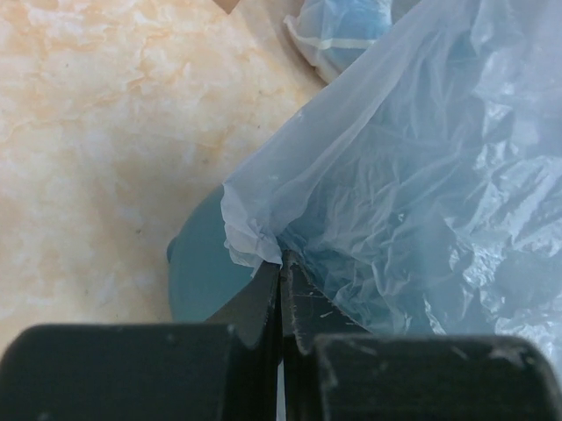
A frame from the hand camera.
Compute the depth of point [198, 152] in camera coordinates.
Roughly 38.6 cm
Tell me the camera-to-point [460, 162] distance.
Roughly 21.7 cm
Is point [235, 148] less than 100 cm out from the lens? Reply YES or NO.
YES
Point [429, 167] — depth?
Roughly 21.7 cm
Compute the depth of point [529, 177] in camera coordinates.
Roughly 21.6 cm
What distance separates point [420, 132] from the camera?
Roughly 21.6 cm
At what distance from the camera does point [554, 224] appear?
Roughly 21.5 cm
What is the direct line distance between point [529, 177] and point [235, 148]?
Roughly 28.1 cm
